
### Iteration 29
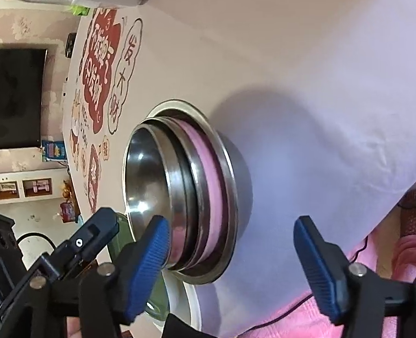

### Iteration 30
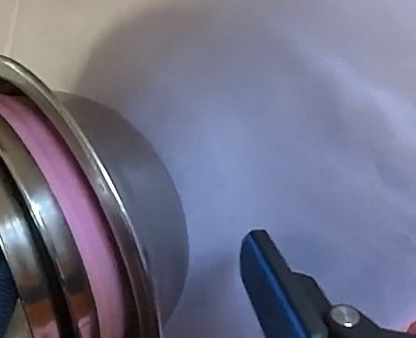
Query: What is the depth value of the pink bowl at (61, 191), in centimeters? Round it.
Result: approx. 10 centimetres
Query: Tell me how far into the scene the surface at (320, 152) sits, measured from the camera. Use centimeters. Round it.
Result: approx. 10 centimetres
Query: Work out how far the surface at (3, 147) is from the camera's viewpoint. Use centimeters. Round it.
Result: approx. 10 centimetres
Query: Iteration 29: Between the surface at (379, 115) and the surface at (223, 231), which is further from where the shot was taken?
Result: the surface at (223, 231)
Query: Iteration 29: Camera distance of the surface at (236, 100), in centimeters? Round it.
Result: approx. 18 centimetres
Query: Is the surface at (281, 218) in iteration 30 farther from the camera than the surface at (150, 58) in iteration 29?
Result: no
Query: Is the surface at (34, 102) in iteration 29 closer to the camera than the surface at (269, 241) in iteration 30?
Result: no
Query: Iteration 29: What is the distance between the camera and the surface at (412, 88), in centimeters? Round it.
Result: approx. 9 centimetres
